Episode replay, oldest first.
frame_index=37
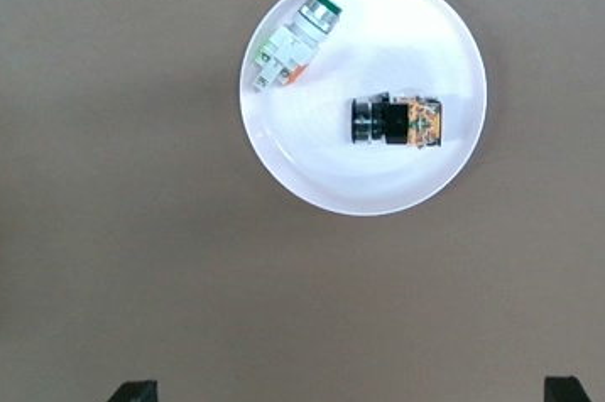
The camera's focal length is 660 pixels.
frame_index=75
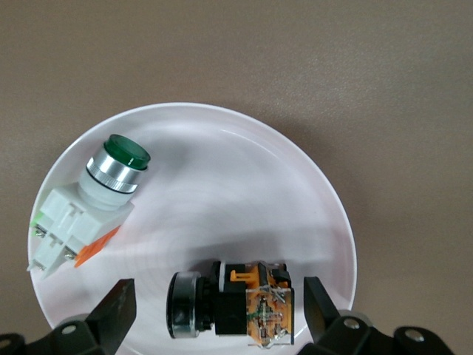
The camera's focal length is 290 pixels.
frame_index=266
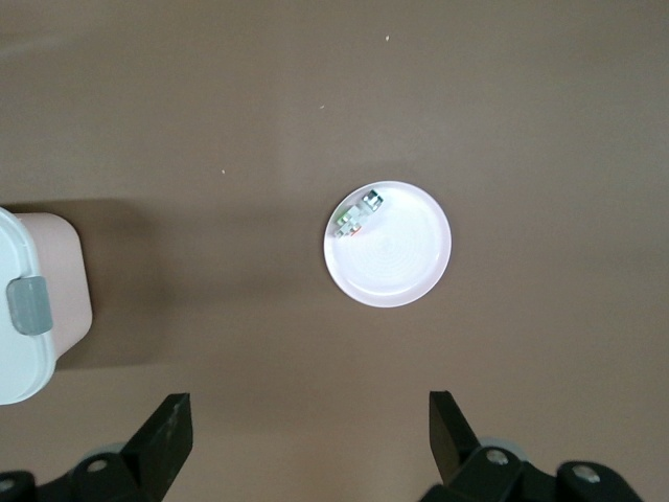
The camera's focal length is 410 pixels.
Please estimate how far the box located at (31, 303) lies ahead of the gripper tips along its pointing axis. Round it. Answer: 28 cm.
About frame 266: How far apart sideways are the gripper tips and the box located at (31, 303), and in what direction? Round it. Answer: 33 cm to the left.
